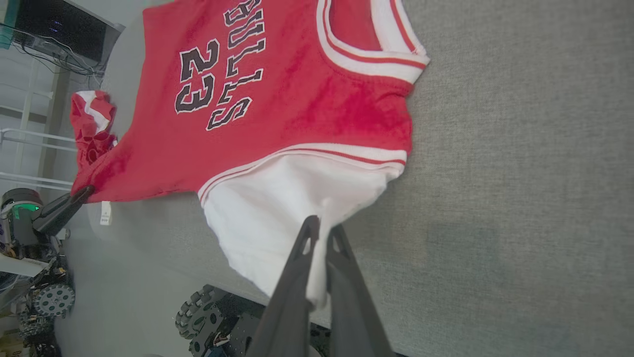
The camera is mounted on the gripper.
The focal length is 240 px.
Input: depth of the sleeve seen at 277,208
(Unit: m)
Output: approx. 0.144 m
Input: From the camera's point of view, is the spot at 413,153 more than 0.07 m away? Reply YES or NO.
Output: YES
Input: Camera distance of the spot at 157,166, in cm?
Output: approx. 30.3 cm
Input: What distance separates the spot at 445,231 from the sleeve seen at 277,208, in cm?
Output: approx. 10.8 cm
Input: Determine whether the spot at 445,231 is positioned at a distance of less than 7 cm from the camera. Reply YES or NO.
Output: NO
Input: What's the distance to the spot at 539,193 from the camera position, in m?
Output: approx. 0.134 m
